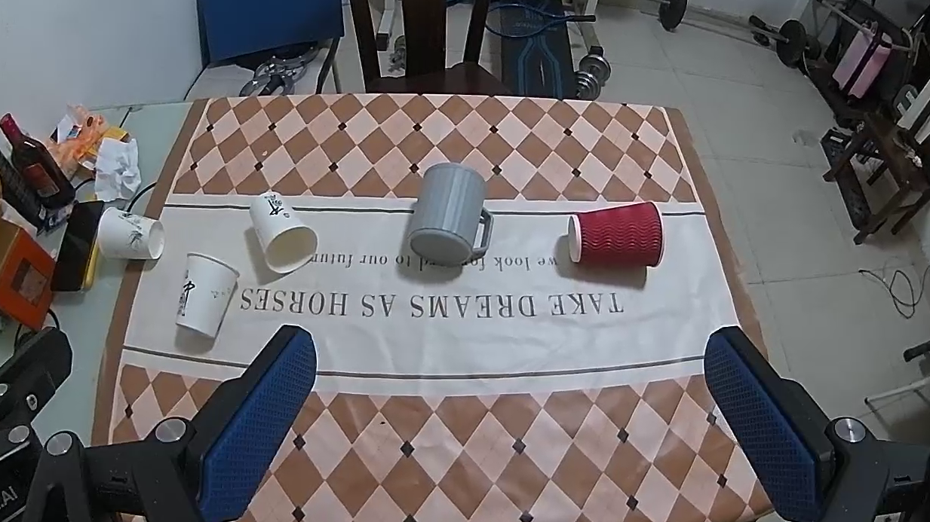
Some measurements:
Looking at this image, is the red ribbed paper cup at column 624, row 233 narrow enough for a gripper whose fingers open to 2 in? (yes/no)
No.
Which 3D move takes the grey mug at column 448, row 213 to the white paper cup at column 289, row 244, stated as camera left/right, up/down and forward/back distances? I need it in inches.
Left by 7.6 in, down by 1.5 in, back by 0.5 in.
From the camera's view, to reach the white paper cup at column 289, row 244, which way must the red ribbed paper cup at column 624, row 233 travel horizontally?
Left.
